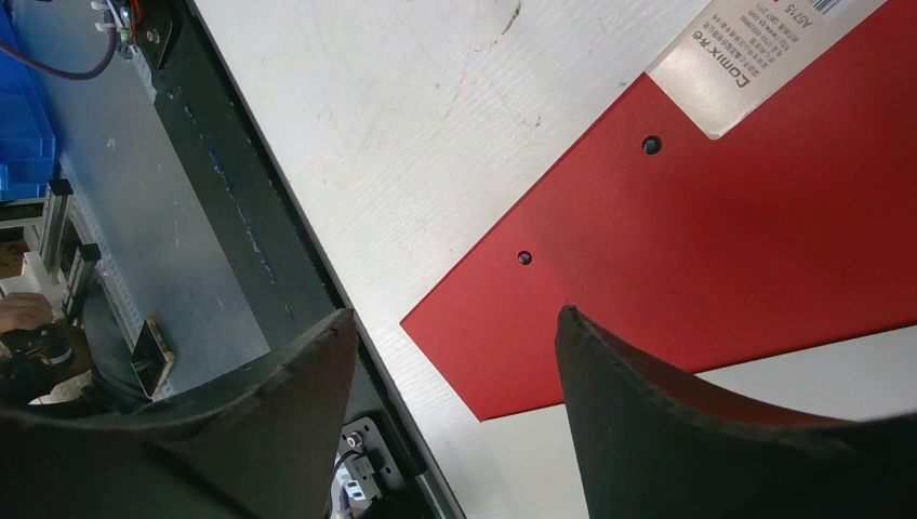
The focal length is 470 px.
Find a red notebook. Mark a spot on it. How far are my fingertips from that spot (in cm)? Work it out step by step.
Where the fingertips would meet: pixel (455, 319), depth: about 14.9 cm
Red notebook: pixel (703, 238), depth: about 20.1 cm
Forward = object depth - fingertip depth = 20.1 - 14.9 = 5.2 cm
Right of the fingertips: about 10.7 cm
Down from the fingertips: about -2.9 cm
Distance = sqrt(forward^2 + right^2 + down^2) = sqrt(5.2^2 + 10.7^2 + (-2.9)^2) = 12.2 cm
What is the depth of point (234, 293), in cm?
50.7
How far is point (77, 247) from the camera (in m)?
0.749
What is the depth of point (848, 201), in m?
0.170
